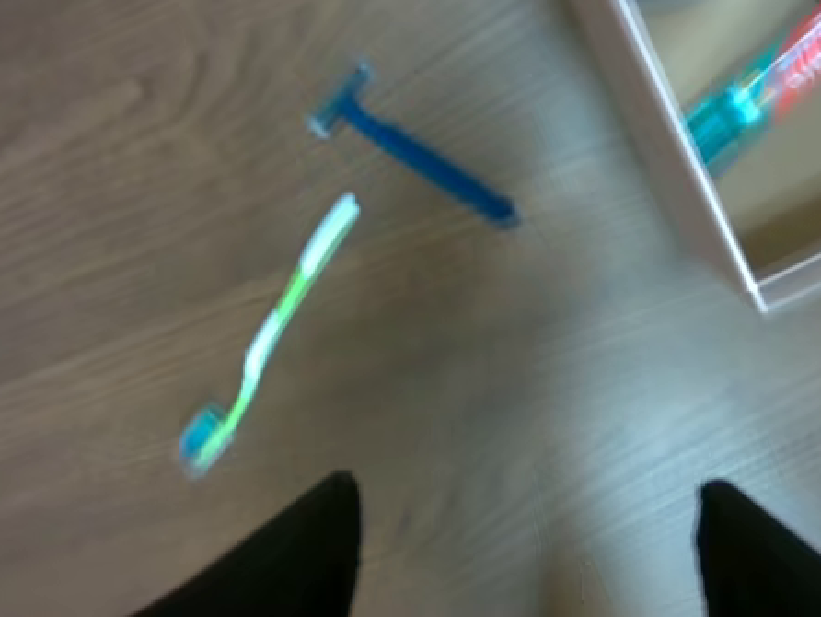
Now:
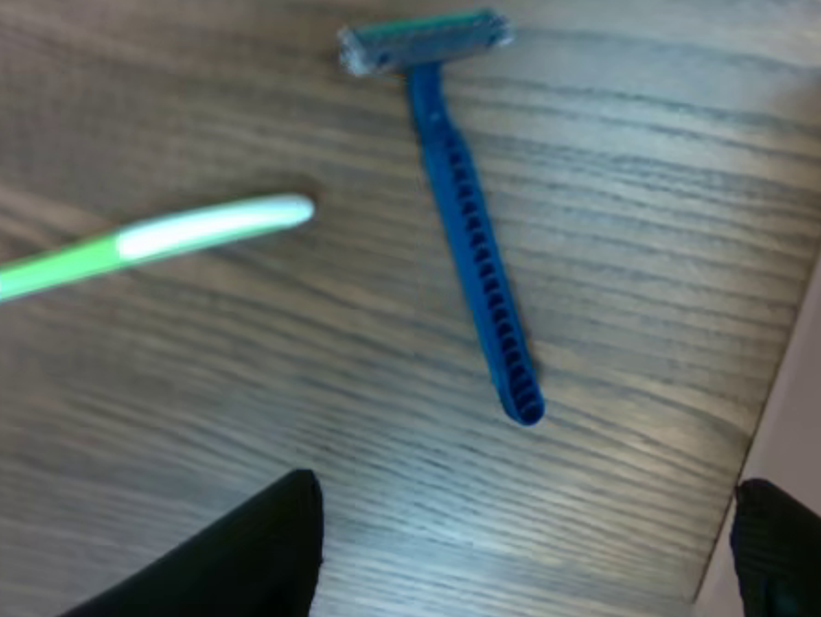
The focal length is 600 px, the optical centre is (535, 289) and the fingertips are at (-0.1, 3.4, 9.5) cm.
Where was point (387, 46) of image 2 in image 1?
[329, 111]
